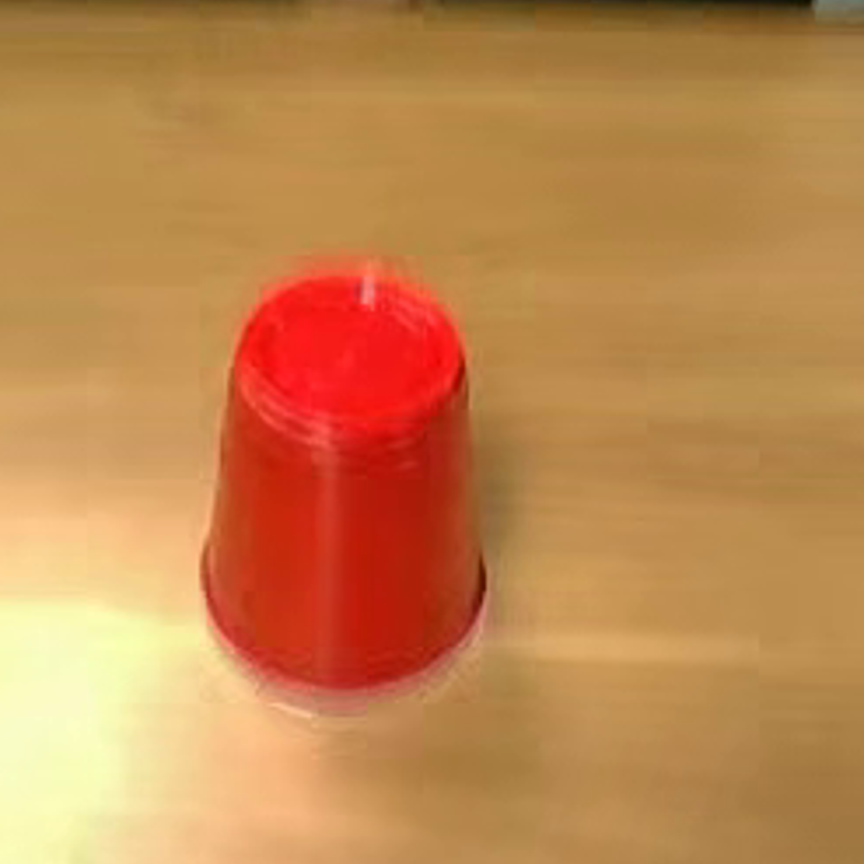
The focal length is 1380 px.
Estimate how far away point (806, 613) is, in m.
0.439
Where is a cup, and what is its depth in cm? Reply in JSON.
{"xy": [348, 554], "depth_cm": 37.6}
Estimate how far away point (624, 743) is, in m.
0.409
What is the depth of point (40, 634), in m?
0.434
